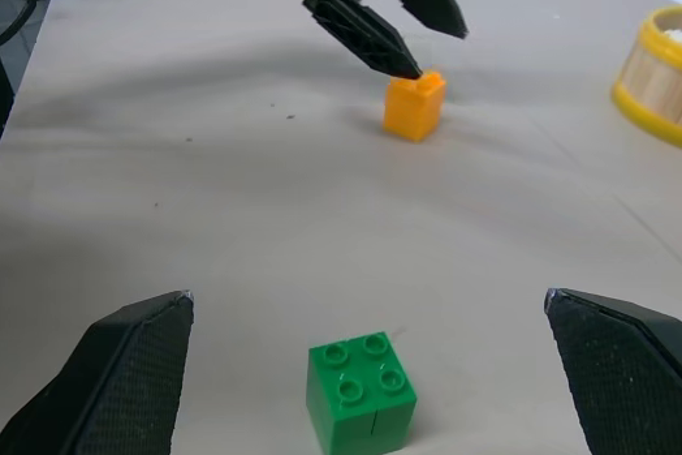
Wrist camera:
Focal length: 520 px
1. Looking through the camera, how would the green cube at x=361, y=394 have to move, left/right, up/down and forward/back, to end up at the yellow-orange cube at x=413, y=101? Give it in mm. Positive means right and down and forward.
[48, -147, 172]
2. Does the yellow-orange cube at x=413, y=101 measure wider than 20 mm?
yes
